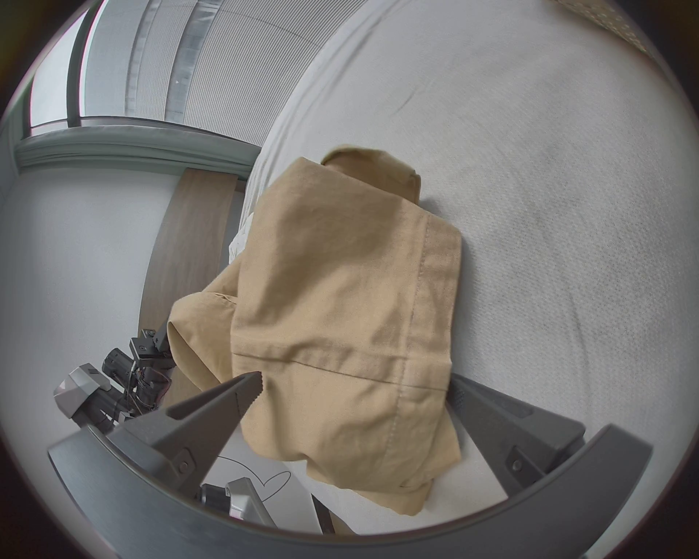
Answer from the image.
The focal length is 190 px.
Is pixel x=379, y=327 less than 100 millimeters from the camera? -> yes
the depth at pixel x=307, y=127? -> 321 millimeters
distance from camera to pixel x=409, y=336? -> 80 millimeters
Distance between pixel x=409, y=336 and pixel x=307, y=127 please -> 432 millimeters
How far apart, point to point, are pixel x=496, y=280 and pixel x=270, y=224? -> 123 millimeters
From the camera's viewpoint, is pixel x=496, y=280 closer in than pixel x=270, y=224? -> yes
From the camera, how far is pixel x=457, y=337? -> 92 millimeters
